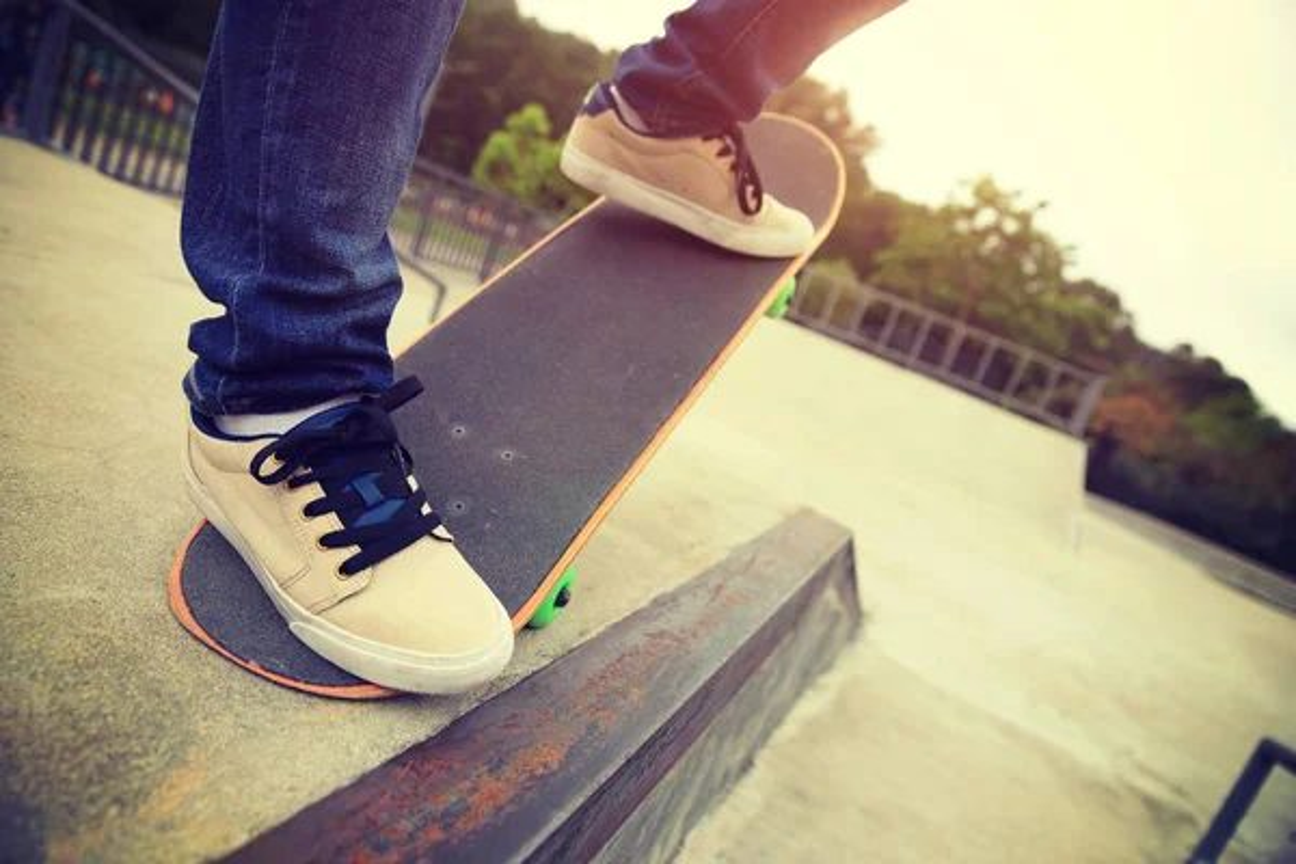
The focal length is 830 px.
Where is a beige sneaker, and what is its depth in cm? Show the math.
Position in the image: (353, 547)
Endpoints: (193, 413), (482, 681)
Span in the image = sqrt((482 - 193)^2 + (681 - 413)^2) = 394 px
Actual span ≈ 24.1 cm
Distance = focal length * actual span / span in the image = 830 * 24.1 / 394 = 50.8 cm
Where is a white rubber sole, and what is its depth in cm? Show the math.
Position in the image: (351, 644)
Endpoints: (186, 489), (471, 687)
Span in the image = sqrt((471 - 186)^2 + (687 - 489)^2) = 347 px
Actual span ≈ 20.2 cm
Distance = focal length * actual span / span in the image = 830 * 20.2 / 347 = 48.3 cm
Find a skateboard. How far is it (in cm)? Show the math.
Position in the image: (545, 400)
Endpoints: (234, 659), (837, 154)
Span in the image = sqrt((837 - 234)^2 + (659 - 154)^2) = 787 px
Actual span ≈ 71.5 cm
Distance = focal length * actual span / span in the image = 830 * 71.5 / 787 = 75.4 cm
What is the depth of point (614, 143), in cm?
88.3
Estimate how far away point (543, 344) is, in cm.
79.9
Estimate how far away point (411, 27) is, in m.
0.467
